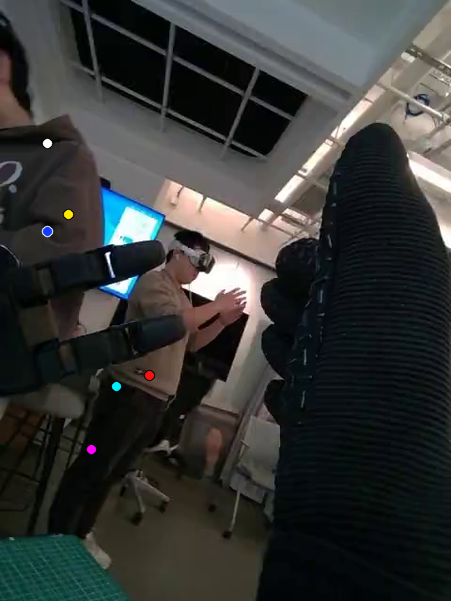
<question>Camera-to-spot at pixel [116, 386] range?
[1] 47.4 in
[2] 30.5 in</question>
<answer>[1] 47.4 in</answer>
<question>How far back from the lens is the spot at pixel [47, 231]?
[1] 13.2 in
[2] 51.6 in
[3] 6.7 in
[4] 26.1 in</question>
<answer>[4] 26.1 in</answer>
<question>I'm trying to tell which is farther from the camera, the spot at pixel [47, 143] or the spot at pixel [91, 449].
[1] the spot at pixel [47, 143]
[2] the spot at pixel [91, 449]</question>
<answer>[2] the spot at pixel [91, 449]</answer>
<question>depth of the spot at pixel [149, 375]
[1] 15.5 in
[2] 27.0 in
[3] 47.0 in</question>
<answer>[3] 47.0 in</answer>
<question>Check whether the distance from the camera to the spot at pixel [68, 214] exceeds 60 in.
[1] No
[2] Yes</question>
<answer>[1] No</answer>
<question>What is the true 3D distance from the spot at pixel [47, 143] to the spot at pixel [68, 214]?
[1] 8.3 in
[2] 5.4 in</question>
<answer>[2] 5.4 in</answer>
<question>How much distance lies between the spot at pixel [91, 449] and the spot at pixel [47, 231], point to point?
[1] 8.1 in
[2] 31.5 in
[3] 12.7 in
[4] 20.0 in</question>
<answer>[2] 31.5 in</answer>
